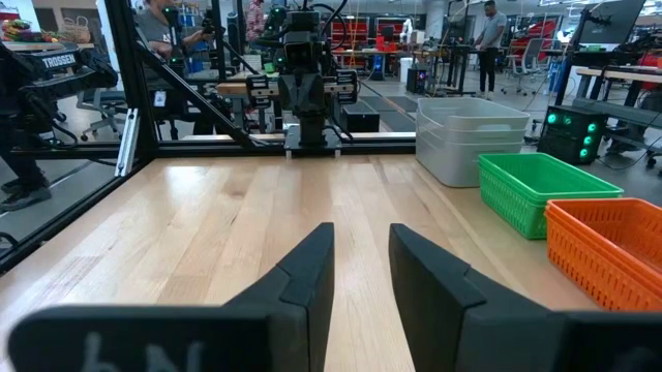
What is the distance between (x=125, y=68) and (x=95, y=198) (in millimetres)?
279

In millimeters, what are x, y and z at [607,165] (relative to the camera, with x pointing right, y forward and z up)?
(2488, 2988, 184)

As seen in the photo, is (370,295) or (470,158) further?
(470,158)

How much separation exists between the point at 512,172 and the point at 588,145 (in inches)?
127.03

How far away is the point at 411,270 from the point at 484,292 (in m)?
0.02

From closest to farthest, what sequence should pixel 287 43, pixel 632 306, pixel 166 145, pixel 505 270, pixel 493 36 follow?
pixel 632 306, pixel 505 270, pixel 287 43, pixel 166 145, pixel 493 36

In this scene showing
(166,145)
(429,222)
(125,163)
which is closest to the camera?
(429,222)

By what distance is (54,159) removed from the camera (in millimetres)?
662

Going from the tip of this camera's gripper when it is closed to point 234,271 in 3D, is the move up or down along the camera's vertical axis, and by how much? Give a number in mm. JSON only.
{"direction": "down", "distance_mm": 76}

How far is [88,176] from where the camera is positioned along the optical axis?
2.010 feet

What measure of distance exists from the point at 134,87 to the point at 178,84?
8.1 cm

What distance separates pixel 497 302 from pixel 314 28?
57.6 centimetres

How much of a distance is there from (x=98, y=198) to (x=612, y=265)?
0.67m

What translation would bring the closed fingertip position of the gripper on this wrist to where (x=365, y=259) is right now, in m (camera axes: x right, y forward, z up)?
(0.030, 0.285, -0.068)

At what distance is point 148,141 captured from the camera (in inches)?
27.62

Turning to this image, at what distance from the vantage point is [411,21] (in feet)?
15.30

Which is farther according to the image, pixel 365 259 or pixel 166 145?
pixel 166 145

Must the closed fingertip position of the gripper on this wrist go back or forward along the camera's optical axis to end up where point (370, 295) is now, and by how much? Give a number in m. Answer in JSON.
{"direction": "forward", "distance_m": 0.232}

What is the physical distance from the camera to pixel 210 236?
17.27 inches

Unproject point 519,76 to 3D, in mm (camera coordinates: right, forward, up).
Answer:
(2553, 4504, 1477)

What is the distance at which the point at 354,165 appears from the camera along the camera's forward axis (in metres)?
0.68

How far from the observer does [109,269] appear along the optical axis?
37.4 centimetres

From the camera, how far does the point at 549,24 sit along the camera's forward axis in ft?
14.40

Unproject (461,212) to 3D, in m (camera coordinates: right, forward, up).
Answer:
(0.196, 0.502, -0.039)

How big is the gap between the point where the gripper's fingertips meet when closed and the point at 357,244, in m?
0.32

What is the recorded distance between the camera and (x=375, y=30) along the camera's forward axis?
4790 mm

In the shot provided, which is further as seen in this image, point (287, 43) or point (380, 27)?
point (380, 27)
